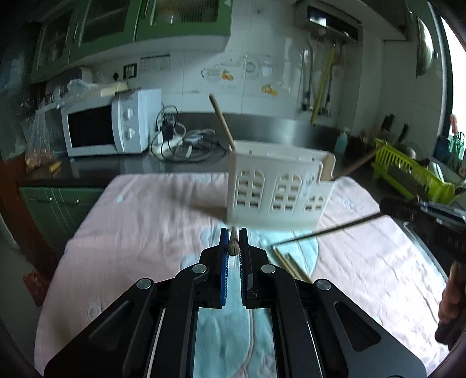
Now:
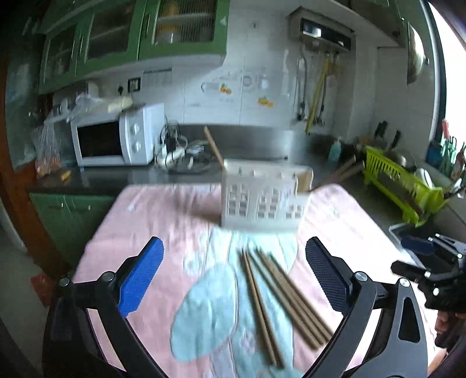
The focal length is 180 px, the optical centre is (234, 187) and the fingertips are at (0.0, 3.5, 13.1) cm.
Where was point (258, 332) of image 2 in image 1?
[278, 356]
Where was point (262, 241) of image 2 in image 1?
[277, 239]
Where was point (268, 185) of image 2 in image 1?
[288, 169]
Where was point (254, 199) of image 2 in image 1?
[269, 187]
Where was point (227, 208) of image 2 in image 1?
[236, 198]
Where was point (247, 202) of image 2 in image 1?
[261, 191]
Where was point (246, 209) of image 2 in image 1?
[259, 200]
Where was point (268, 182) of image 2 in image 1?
[287, 167]
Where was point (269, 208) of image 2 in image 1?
[288, 198]
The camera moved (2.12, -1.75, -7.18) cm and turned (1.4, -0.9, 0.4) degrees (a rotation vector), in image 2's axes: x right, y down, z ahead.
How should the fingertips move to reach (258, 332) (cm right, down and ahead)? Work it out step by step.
Same point in image 1: (278, 356)
Lens distortion: too large to triangulate
Depth by eye ≈ 19.9 cm
Right of the camera ≈ 3.4 cm
Down from the camera ≈ 21.4 cm
From the fingertips = (right, down, depth) − fingertips = (3.4, 21.4, 19.9) − (0.0, 3.5, 13.1) = (3.4, 17.9, 6.8) cm
Between the fingers? no
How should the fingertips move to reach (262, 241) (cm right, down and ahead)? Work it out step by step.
Same point in image 1: (277, 239)
Lens distortion: small
Without the rotation = (277, 239) rotated by (-1.4, 0.9, -0.4) degrees = (281, 244)
Shift in x = 281 − 262 = 19 px
Pixels from centre = 281 − 234 = 47 px
Depth = (focal length × move right − pixels from centre × move ahead) ÷ shift = (180 × 2.12 − 47 × (-7.18)) ÷ 19 = (381.6 − (-337.46)) ÷ 19 = 719.06 ÷ 19 = 37.8 cm
Right of the camera ≈ 6.1 cm
Down from the camera ≈ 11.7 cm
From the fingertips = (right, down, depth) − fingertips = (6.1, 11.7, 37.8) − (0.0, 3.5, 13.1) = (6.1, 8.2, 24.7) cm
Between the fingers? no
